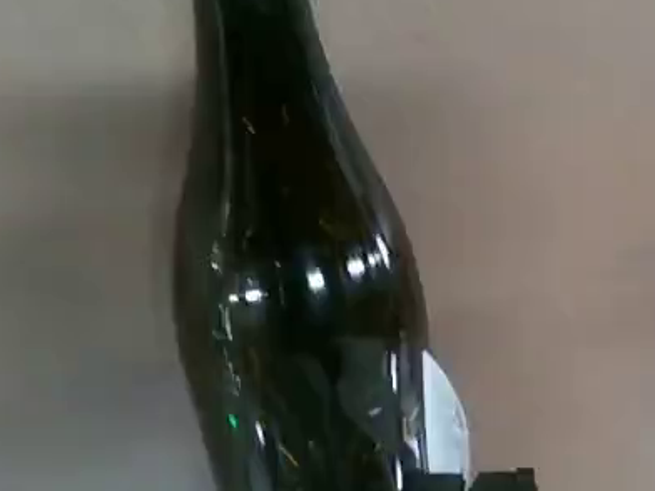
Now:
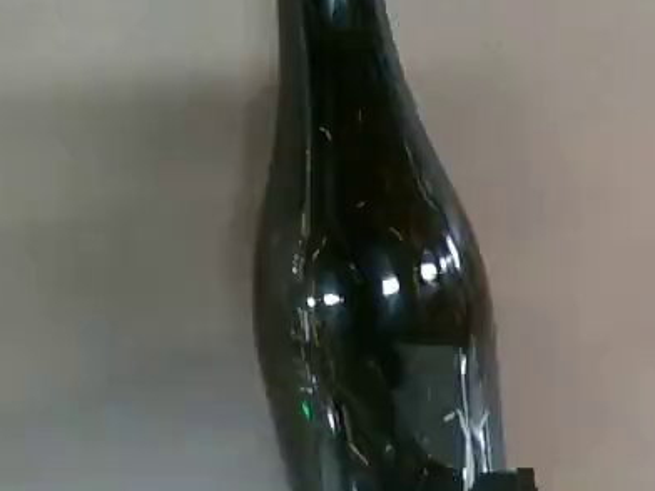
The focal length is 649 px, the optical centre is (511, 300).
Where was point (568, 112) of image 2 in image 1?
[507, 107]
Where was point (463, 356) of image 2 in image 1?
[393, 353]
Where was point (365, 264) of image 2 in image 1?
[291, 261]
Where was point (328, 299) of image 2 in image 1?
[251, 295]
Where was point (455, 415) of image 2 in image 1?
[381, 410]
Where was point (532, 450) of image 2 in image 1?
[477, 450]
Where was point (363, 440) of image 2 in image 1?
[292, 440]
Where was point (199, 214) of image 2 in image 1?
[118, 208]
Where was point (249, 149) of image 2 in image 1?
[171, 141]
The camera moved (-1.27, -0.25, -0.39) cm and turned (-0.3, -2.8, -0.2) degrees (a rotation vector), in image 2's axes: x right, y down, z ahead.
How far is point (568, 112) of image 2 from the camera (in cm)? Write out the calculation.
In image 1: (507, 107)
Lens distortion: small
Without the rotation = (507, 107) rotated by (0.3, 2.8, 0.2) degrees = (539, 103)
Parallax in x = 539 − 568 = -29 px
Pixels from centre = 539 − 511 = 28 px
Depth = (focal length × move right − pixels from centre × move ahead) ÷ parallax = (649 × (-1.27) − 28 × (-0.39)) ÷ (-29) = (-824.23 − (-10.92)) ÷ (-29) = -813.31 ÷ (-29) = 28.0 cm
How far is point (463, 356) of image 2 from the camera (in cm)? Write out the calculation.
In image 1: (393, 353)
Lens distortion: small
Without the rotation = (393, 353) rotated by (0.3, 2.8, 0.2) degrees = (425, 349)
Parallax in x = 425 − 463 = -38 px
Pixels from centre = 425 − 511 = -86 px
Depth = (focal length × move right − pixels from centre × move ahead) ÷ parallax = (649 × (-1.27) − (-86) × (-0.39)) ÷ (-38) = (-824.23 − 33.54) ÷ (-38) = -857.77 ÷ (-38) = 22.6 cm
